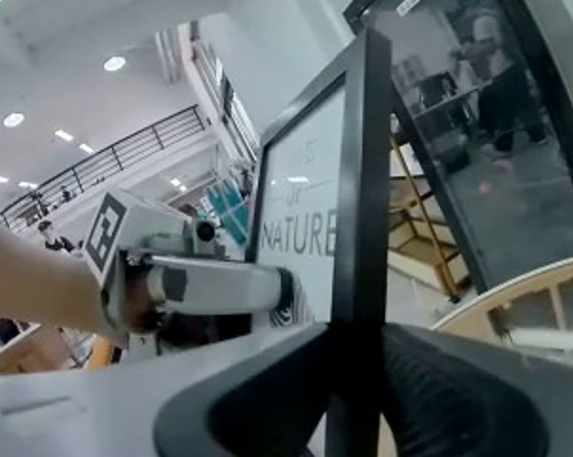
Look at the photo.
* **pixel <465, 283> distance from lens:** 97.9 cm
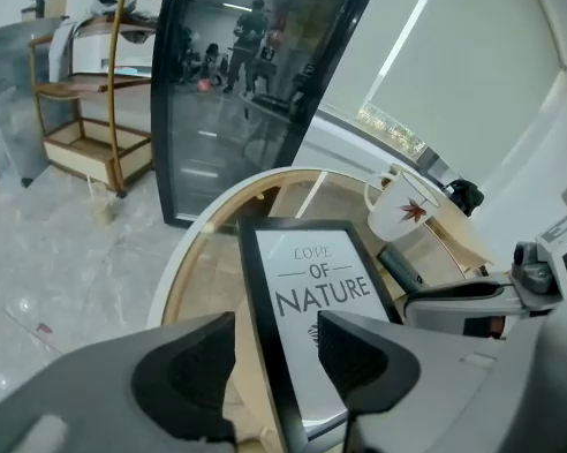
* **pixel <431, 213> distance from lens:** 19.4 cm
